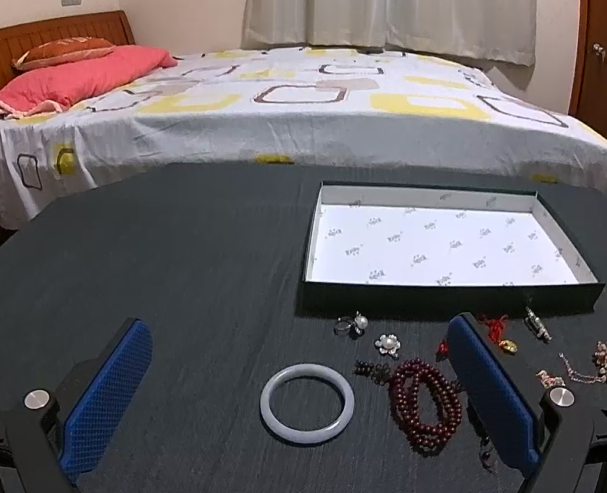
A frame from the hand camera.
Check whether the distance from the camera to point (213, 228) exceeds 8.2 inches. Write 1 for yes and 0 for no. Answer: 1
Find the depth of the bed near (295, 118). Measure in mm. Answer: ~692 millimetres
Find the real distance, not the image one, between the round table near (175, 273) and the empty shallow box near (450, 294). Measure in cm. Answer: ~29 centimetres
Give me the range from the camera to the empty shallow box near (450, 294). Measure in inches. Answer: ~12 inches
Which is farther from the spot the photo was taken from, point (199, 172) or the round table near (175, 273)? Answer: Point (199, 172)
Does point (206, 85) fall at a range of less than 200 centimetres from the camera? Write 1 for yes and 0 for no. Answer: 1
